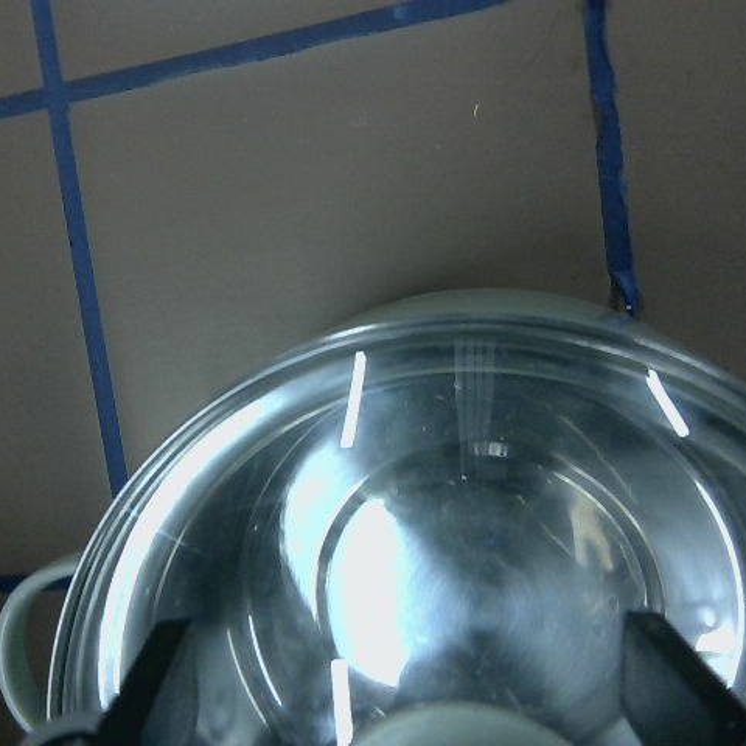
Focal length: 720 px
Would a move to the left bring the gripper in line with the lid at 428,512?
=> No.
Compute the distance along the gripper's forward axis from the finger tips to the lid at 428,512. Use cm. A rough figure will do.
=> Approximately 13 cm.
